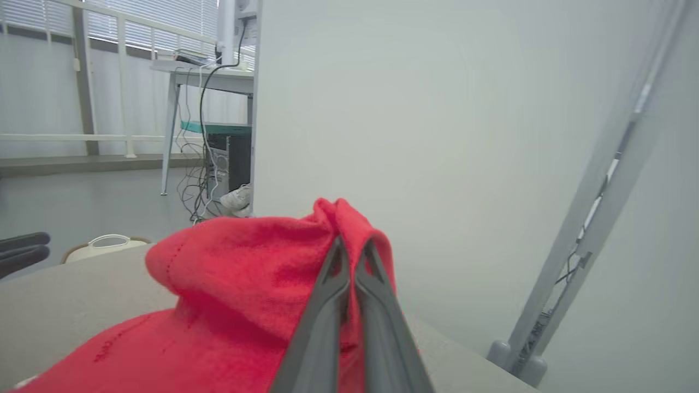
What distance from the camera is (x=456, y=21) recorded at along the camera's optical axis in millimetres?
544

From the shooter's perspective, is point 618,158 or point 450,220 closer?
point 618,158

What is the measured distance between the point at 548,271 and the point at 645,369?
0.234 meters

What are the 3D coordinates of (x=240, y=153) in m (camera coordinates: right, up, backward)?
(-0.654, 0.390, -1.621)

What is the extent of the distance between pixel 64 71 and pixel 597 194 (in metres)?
2.705

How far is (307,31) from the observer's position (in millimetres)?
774

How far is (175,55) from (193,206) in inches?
32.46

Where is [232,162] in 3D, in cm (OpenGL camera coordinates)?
(-67.9, 32.7, -157.2)

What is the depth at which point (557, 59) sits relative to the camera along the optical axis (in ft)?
1.510

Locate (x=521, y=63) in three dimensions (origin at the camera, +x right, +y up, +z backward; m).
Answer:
(0.324, 0.291, -0.493)

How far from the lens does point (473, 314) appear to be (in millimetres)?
633

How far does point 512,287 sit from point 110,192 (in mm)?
2175

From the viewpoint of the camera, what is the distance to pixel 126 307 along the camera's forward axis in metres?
0.353

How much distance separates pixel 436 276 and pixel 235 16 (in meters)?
1.206

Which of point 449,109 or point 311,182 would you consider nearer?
point 449,109

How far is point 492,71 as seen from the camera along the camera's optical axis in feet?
1.717

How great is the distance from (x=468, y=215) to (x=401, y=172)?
0.191 m

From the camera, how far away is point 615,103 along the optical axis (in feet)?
1.401

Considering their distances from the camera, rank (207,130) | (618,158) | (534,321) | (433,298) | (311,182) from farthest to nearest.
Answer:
1. (207,130)
2. (311,182)
3. (433,298)
4. (534,321)
5. (618,158)

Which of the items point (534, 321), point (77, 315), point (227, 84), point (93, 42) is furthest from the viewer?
point (93, 42)

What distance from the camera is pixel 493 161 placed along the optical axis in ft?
1.808

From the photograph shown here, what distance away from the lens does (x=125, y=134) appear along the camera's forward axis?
199.5cm

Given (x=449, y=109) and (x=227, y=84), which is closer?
(x=449, y=109)
